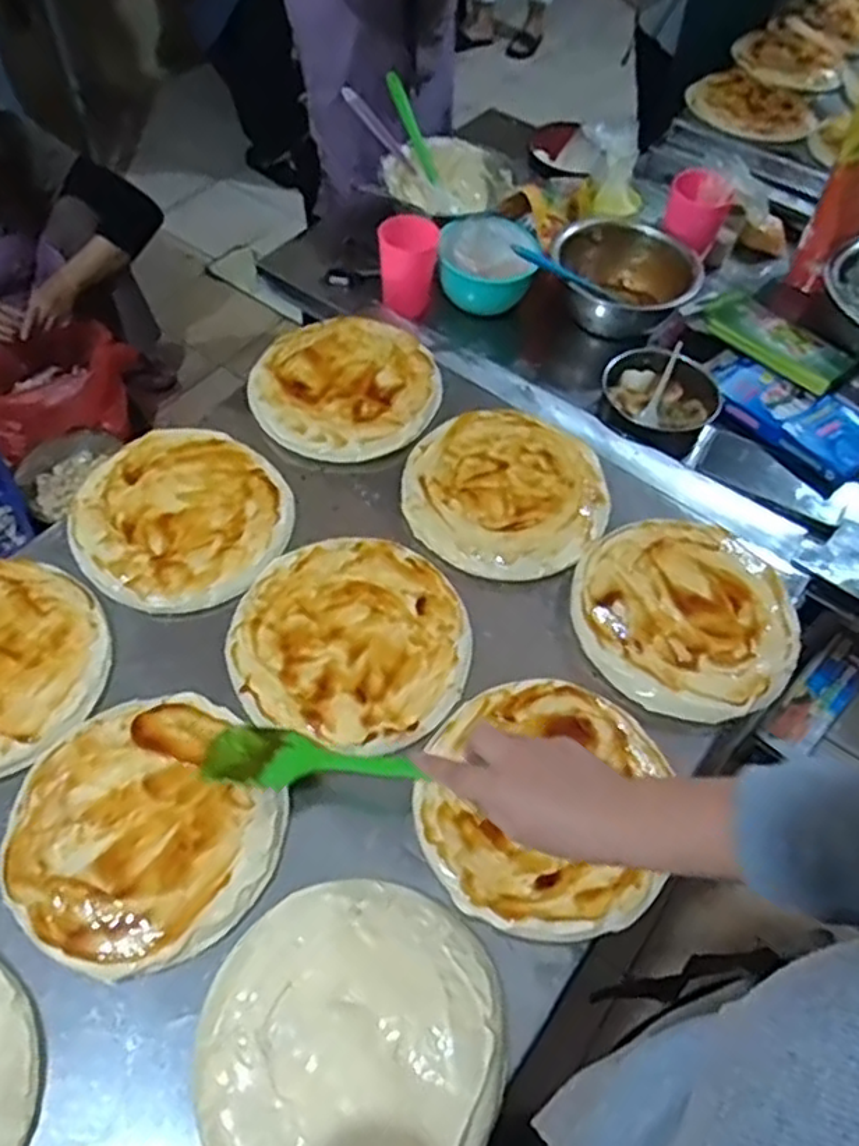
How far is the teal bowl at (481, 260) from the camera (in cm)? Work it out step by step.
Opposite edges: (487, 215), (487, 317)
Actual size ≈ 13.8 cm
Size in pixels = 317 − 215 = 102 px
Focal length ≈ 790 px
Distance = focal length × actual size ÷ size in pixels = 790 × 13.8 ÷ 102 = 106.9 cm
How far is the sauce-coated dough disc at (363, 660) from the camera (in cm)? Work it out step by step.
Opposite edges: (225, 646), (472, 646)
Actual size ≈ 21.6 cm
Size in pixels = 472 − 225 = 247 px
Distance = focal length × actual size ÷ size in pixels = 790 × 21.6 ÷ 247 = 69.1 cm
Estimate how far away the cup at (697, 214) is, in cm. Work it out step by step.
Opposite edges: (714, 171), (677, 240)
Actual size ≈ 10.7 cm
Size in pixels = √((714 − 677)² + (240 − 171)²) = 78 px
Distance = focal length × actual size ÷ size in pixels = 790 × 10.7 ÷ 78 = 108.4 cm
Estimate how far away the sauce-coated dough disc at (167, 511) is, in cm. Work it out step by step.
Opposite edges: (65, 522), (294, 521)
Actual size ≈ 21.6 cm
Size in pixels = √((294 − 65)² + (522 − 521)²) = 229 px
Distance = focal length × actual size ÷ size in pixels = 790 × 21.6 ÷ 229 = 74.5 cm
